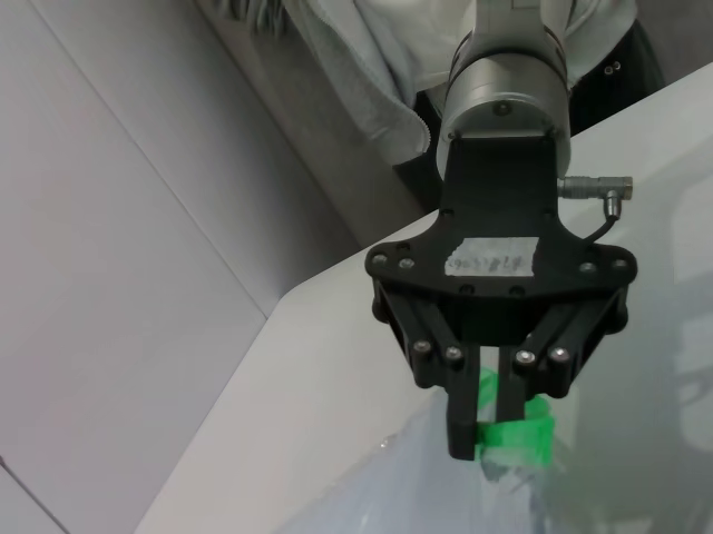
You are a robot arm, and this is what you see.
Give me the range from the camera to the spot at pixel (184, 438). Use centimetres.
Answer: About 65 cm.
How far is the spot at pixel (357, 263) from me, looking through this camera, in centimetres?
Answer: Maybe 83 cm.
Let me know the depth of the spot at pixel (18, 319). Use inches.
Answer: 21 in from the camera.
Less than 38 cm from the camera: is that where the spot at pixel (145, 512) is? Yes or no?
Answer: No
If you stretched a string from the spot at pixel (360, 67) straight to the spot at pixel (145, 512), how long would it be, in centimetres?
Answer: Around 56 cm.
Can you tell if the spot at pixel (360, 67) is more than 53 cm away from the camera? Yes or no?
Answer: Yes
